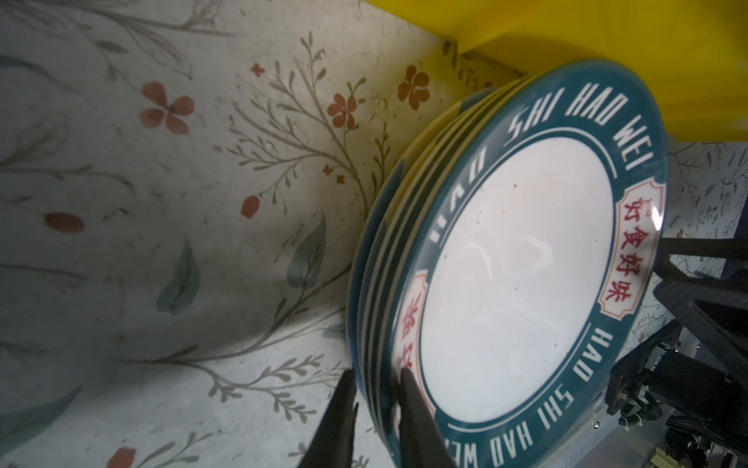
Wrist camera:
What two moves in the plane at right angles to the fingers would put the TCP in line with the yellow plastic bin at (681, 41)? Round it. Reply in plain English.

Needs 4 inches to the right and 4 inches up to point at the yellow plastic bin.

The yellow plastic bin: how far in front of the fingers, along the direction the hand points? Round it. Tell me briefly.

That'd be 2 inches.

